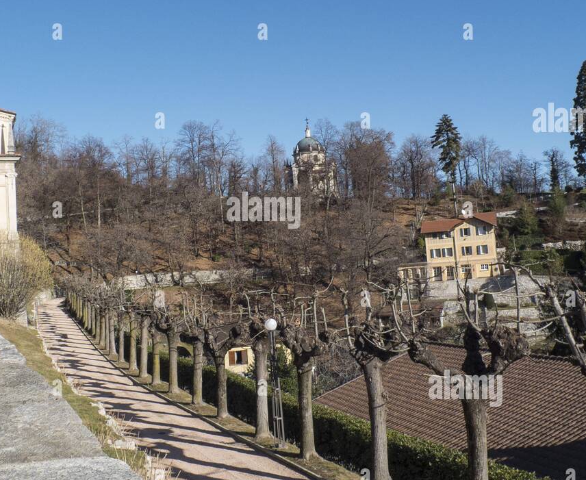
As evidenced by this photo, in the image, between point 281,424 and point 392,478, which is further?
point 281,424

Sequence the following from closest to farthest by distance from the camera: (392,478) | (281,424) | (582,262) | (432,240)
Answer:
(392,478), (281,424), (582,262), (432,240)

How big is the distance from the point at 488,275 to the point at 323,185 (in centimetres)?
2653

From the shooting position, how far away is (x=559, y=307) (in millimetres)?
10575

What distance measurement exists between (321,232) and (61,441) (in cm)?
6114

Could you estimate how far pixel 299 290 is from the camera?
186 ft

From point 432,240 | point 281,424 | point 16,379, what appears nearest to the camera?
point 16,379

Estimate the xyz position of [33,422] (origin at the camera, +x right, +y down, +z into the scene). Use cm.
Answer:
(-136, 96, 324)

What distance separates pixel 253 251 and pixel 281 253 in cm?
722

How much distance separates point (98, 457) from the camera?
2.80 meters

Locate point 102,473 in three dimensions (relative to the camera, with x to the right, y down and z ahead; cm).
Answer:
(-81, 99, 262)

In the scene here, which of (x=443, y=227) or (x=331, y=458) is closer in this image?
(x=331, y=458)

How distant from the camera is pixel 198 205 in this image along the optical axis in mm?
70399

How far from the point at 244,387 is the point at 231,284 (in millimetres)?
29696

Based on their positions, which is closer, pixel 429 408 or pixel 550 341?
pixel 429 408

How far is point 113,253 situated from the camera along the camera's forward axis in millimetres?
61531

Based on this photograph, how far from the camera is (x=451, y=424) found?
18689mm

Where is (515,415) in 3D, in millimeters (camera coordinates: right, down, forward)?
(6611, 5230, 19033)

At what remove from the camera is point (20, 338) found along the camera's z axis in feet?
53.6

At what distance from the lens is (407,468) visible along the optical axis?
15.7m

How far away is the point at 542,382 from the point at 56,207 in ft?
191

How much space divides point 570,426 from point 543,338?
25065mm

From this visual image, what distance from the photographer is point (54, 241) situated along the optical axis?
6771 cm
